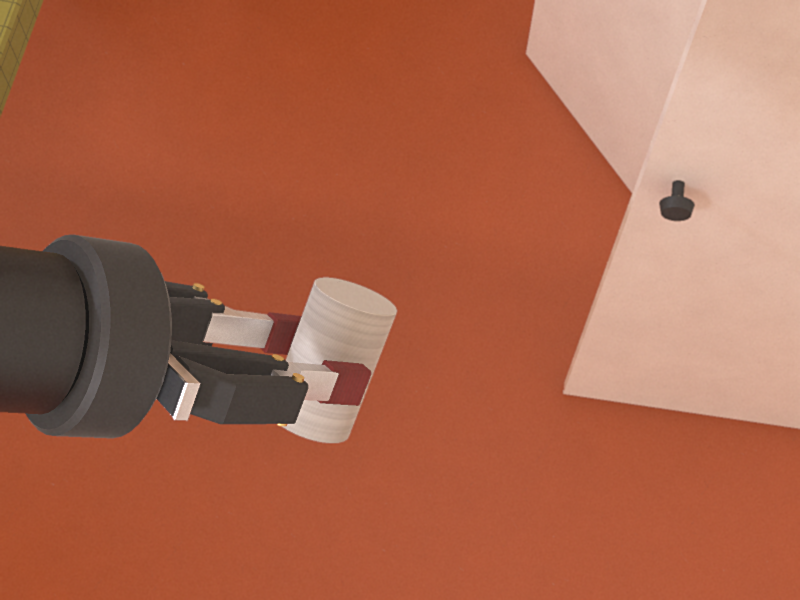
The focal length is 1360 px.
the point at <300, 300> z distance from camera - 158.8 centimetres
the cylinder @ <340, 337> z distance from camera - 53.1 centimetres
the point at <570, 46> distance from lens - 159.8 centimetres
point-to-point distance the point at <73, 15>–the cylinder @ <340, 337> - 133.2 centimetres
